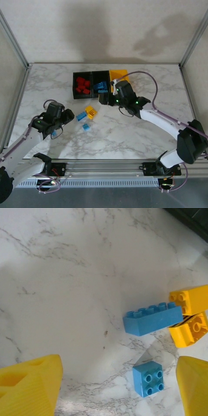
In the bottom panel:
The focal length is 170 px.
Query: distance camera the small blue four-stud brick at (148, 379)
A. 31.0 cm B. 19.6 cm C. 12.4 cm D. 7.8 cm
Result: B
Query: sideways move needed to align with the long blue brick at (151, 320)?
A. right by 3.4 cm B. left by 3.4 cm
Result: A
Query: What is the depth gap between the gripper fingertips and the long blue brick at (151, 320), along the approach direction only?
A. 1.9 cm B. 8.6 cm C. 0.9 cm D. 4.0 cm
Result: B
